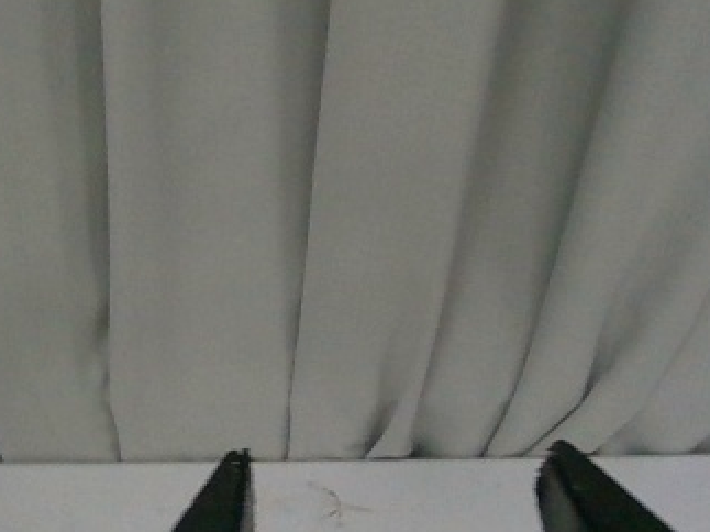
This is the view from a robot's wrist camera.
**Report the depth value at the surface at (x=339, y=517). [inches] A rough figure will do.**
19 in

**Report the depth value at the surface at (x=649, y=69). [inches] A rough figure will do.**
14 in

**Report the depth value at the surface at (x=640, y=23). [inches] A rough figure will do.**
14 in

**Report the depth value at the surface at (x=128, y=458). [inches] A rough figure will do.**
20 in

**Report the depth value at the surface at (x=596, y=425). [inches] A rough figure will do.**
20 in

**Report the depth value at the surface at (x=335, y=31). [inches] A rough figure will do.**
14 in

